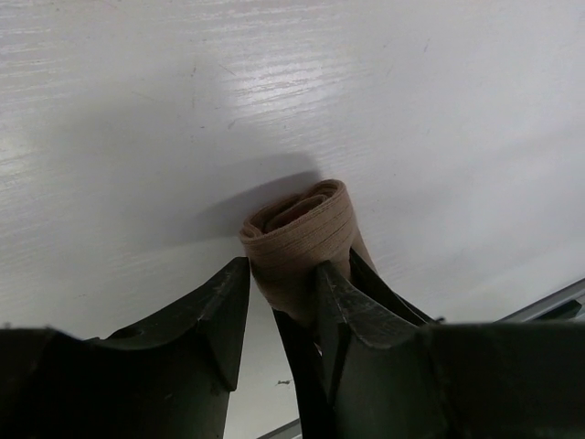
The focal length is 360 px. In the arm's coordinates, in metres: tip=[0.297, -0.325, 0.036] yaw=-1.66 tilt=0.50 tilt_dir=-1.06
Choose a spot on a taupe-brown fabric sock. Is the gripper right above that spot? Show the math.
Taupe-brown fabric sock: pixel (307, 229)
Going straight down, the gripper lands at: (281, 263)
Offset right in the picture ~ 0.008 m
Offset up in the picture ~ 0.019 m
Picture right, in the arm's axes = (cos(yaw), sin(yaw)) = (cos(-1.66), sin(-1.66)) = (-0.089, -0.996)
Picture up, in the arm's axes = (-sin(yaw), cos(yaw)) = (0.996, -0.089)
Move = offset right * picture right + offset up * picture up = 0.008 * (-0.089, -0.996) + 0.019 * (0.996, -0.089) = (0.018, -0.010) m
Goal = tip + move = (0.297, -0.325) + (0.018, -0.010) = (0.315, -0.335) m
Length of the move = sqrt(0.018**2 + (-0.010)**2) = 0.021 m
Lined up (within 0.02 m)? 0.021 >= 0.02, so no
